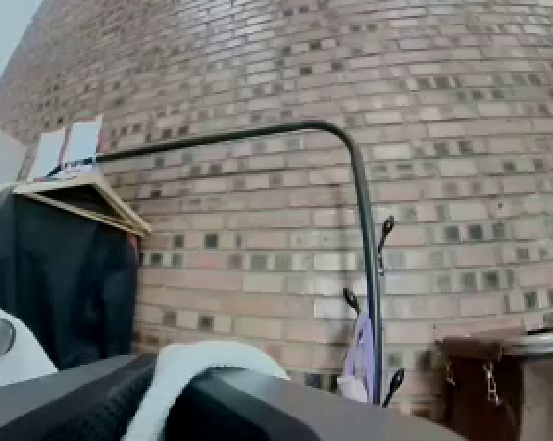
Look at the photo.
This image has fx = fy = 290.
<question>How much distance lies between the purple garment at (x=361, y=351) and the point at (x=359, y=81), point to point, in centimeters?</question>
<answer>approx 81.6 centimeters</answer>
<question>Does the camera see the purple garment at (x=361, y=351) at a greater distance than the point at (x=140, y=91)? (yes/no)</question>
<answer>No</answer>
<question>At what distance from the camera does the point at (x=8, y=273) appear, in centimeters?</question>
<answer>50.0 centimeters from the camera.</answer>
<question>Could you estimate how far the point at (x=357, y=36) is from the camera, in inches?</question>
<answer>Around 40.3 inches.</answer>
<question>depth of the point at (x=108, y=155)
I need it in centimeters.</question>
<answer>Maybe 79.9 centimeters.</answer>
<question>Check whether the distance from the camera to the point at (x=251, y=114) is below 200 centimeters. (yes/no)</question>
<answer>Yes</answer>
